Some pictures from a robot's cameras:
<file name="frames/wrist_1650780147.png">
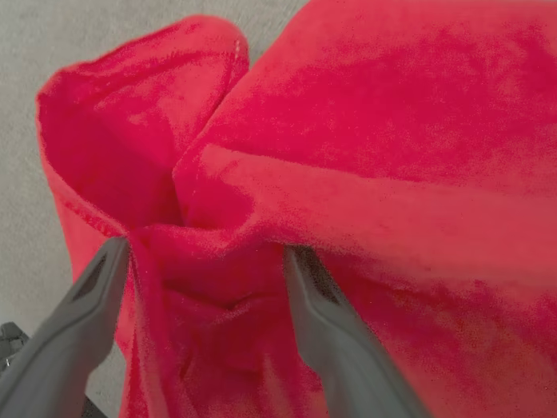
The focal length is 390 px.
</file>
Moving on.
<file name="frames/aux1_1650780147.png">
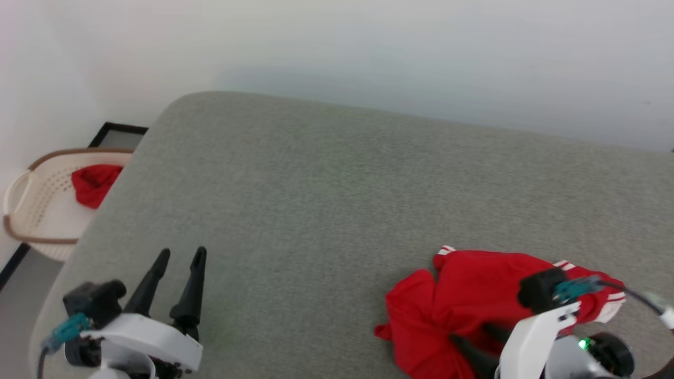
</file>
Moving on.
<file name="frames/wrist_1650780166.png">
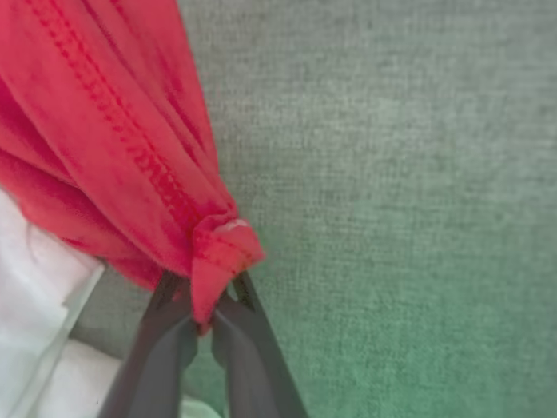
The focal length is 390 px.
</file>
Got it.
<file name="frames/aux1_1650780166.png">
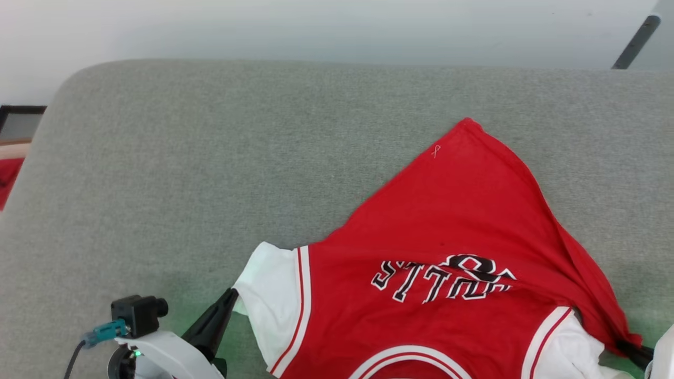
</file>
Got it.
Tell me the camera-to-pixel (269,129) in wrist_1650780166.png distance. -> around 95 mm
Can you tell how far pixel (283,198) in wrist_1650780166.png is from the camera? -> around 98 mm
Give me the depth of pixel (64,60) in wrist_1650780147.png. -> around 230 mm
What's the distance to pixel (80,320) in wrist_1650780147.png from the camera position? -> around 78 mm
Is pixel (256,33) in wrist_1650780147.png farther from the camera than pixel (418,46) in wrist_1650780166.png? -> yes
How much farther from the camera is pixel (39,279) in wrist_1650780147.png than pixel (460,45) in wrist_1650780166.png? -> 132 mm
